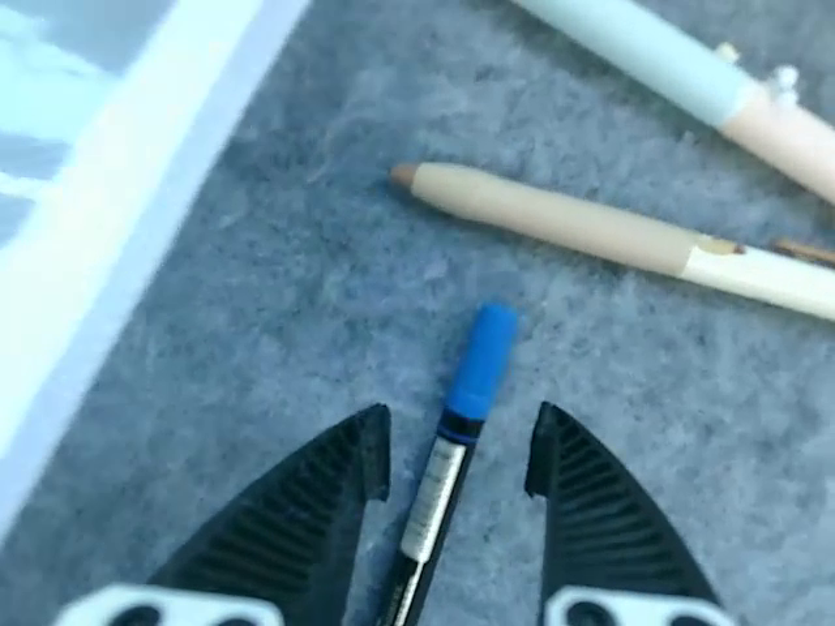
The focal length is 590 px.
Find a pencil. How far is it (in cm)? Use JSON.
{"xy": [562, 222], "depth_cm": 13.1}
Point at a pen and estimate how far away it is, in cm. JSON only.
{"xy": [475, 365], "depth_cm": 13.3}
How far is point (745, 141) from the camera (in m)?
0.130
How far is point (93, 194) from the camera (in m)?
0.077
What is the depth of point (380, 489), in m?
0.120
